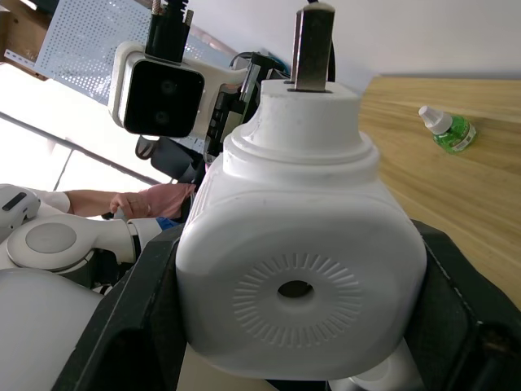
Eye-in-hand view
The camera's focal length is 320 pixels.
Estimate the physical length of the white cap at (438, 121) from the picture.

approx. 4.4 centimeters

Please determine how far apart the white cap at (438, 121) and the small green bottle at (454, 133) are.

approx. 3.2 centimeters

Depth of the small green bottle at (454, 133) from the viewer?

approx. 43.3 centimeters

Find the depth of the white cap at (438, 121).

approx. 42.5 centimeters

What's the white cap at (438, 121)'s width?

approx. 2.9 centimeters

